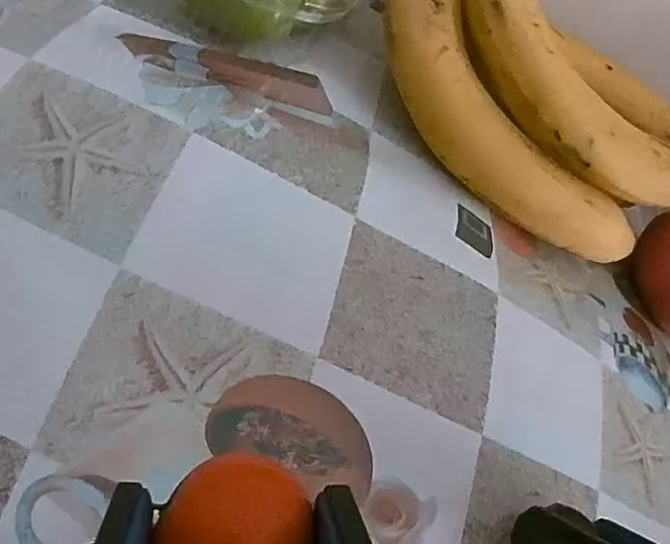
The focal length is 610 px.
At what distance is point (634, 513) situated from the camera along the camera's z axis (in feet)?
0.746

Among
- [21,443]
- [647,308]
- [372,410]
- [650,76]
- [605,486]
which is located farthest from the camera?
[650,76]

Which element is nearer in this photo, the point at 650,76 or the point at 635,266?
the point at 635,266

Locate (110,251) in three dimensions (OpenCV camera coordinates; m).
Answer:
(-0.067, -0.007, 0.173)

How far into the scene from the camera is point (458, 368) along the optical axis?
0.704 feet

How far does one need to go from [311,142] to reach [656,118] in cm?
19.9

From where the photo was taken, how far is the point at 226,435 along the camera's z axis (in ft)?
0.535

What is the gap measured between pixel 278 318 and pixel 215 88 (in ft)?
0.334

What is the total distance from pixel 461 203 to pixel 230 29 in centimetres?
12.6

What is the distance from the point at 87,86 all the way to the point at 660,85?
1.142ft

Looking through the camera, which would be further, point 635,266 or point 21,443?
point 635,266

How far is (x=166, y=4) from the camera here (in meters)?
0.256

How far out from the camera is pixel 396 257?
227 millimetres

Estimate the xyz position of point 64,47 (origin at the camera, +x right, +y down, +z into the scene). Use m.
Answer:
(-0.100, -0.089, 0.207)

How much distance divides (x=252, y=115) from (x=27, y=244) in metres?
0.106

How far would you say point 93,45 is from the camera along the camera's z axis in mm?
216

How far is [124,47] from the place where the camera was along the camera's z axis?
223 millimetres

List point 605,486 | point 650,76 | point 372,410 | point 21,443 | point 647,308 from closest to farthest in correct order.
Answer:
point 21,443
point 372,410
point 605,486
point 647,308
point 650,76

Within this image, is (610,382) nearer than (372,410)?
No

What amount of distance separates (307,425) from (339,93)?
16.0 cm

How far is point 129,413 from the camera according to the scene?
153 mm

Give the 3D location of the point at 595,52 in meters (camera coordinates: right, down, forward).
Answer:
(0.139, -0.115, 0.285)

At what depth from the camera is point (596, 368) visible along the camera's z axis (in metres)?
0.256
